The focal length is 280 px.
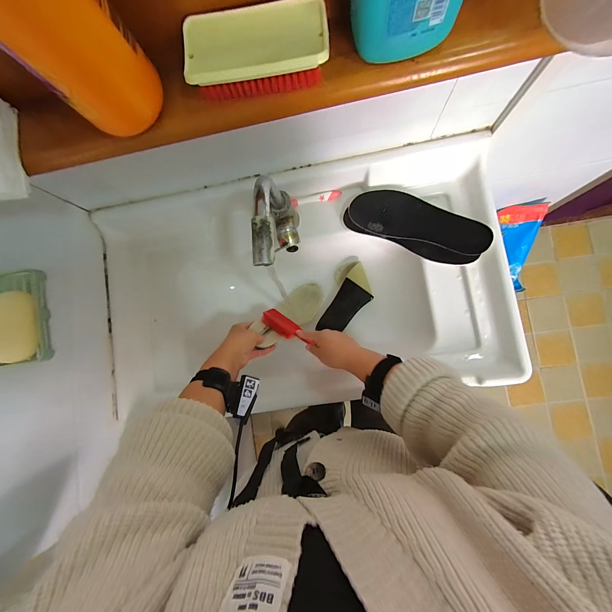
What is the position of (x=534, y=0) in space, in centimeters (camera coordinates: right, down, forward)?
(21.1, -28.3, 26.2)

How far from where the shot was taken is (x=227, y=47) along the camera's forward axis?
0.891 feet

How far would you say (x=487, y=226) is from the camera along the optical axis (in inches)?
21.48

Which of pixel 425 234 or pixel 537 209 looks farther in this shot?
pixel 537 209

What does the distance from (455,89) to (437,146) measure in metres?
0.118

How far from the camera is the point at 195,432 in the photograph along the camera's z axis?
33.4cm

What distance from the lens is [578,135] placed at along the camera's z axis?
777 millimetres

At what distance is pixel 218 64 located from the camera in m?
0.273

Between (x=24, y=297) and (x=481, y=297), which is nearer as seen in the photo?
(x=24, y=297)

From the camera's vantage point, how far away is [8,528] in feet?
1.328

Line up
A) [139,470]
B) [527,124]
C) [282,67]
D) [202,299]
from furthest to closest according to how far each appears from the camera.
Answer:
1. [527,124]
2. [202,299]
3. [139,470]
4. [282,67]

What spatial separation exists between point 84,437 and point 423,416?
23.27 inches

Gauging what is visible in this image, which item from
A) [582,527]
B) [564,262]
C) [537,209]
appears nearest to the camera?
[582,527]

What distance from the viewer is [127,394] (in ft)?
2.070

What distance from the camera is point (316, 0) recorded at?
253mm

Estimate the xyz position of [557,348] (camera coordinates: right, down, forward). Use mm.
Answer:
(1206, 204, 1358)

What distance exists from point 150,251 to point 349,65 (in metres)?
0.560

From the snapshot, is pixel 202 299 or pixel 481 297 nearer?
pixel 481 297

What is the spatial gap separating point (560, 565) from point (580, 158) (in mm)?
1066

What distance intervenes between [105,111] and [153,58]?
0.073 m

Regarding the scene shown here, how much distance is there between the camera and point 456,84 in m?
0.434

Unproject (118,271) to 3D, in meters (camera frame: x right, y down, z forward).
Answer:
(-0.428, -0.079, 0.647)

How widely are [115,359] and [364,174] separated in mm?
673
